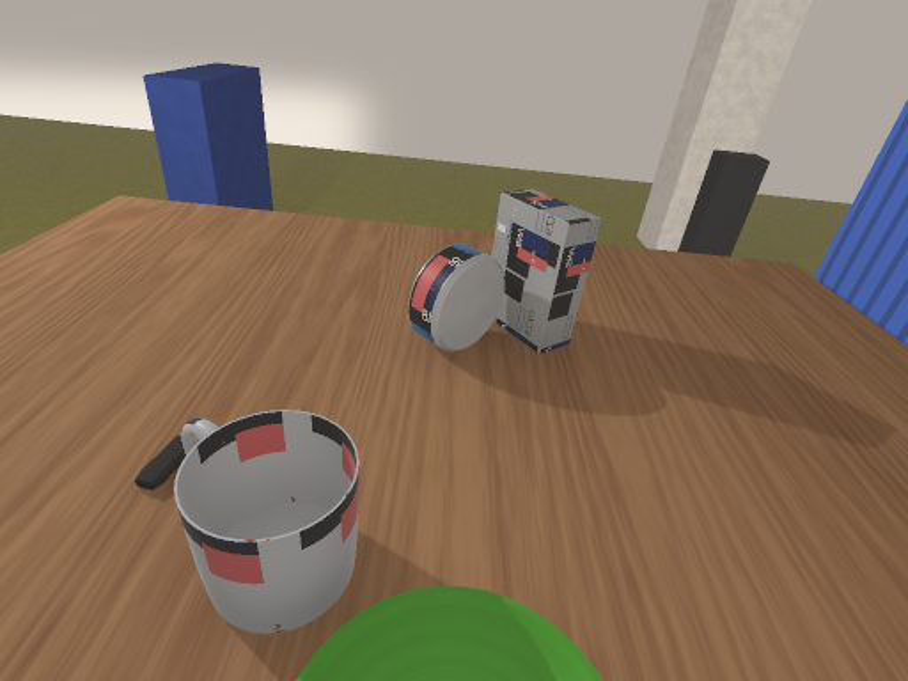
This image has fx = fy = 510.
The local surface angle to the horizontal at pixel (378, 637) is 47°.
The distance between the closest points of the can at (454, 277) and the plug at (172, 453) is 6.5 in.
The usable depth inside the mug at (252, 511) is 2.5 in.
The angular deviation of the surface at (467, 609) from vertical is 38°.
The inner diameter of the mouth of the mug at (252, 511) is 2.8 in.
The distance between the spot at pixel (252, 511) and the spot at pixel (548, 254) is 10.8 in.
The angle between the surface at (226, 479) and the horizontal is 89°.
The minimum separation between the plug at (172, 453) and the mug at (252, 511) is 1.2 in.
